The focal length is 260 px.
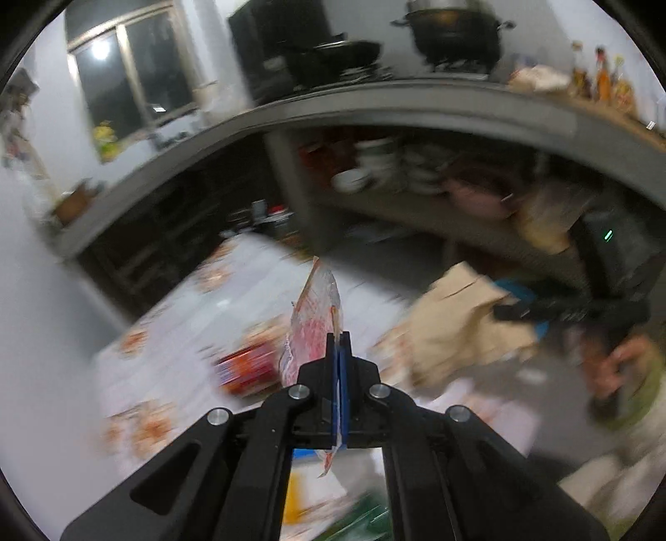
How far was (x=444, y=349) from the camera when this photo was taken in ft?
0.763

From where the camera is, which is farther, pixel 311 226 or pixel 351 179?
pixel 311 226

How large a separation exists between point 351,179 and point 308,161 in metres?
0.202

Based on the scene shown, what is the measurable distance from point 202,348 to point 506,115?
73.6 cm

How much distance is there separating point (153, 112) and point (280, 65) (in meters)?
0.846

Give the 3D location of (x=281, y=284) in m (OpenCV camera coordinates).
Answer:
(-0.100, 0.008, 0.498)

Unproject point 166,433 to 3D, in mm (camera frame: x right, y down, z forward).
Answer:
(-274, 252, 299)

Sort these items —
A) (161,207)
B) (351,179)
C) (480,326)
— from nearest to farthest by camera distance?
(480,326) → (351,179) → (161,207)

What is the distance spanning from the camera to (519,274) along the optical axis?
0.759m

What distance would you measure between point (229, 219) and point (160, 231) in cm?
38.8

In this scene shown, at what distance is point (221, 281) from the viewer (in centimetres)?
55.7

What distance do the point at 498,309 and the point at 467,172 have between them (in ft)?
2.108

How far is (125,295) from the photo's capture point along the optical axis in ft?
3.595

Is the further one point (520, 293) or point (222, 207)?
point (222, 207)

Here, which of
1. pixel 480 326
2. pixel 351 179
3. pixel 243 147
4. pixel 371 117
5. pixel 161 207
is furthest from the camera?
pixel 243 147

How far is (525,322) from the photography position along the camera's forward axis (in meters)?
0.196

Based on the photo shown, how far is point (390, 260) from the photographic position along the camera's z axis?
3.803ft

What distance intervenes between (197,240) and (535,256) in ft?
4.972

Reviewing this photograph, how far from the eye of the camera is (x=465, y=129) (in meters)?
0.447

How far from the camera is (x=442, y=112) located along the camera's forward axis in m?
0.426

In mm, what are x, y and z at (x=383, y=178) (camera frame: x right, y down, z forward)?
(194, -382, 891)

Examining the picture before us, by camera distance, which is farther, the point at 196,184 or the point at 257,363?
the point at 196,184

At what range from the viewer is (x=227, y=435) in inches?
2.37
